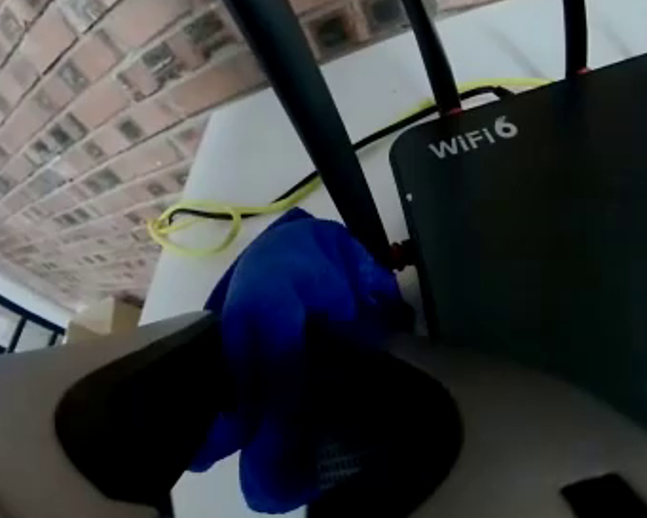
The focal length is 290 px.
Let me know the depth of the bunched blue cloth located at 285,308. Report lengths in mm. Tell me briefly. Along the camera's viewing axis, the bunched blue cloth located at 285,308 is 99 mm out.
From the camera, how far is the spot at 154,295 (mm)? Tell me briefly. Relative to the camera, the spot at 154,295 sits at a depth of 213 mm.
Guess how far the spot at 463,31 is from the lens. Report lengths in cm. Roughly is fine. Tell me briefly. Seen from the camera, the spot at 463,31 lies at a depth of 22 cm.
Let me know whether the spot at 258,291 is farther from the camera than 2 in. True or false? True.
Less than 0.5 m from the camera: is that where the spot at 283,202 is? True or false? True.
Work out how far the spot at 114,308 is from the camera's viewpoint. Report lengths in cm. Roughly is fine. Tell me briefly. Looking through the camera, the spot at 114,308 is about 94 cm away.
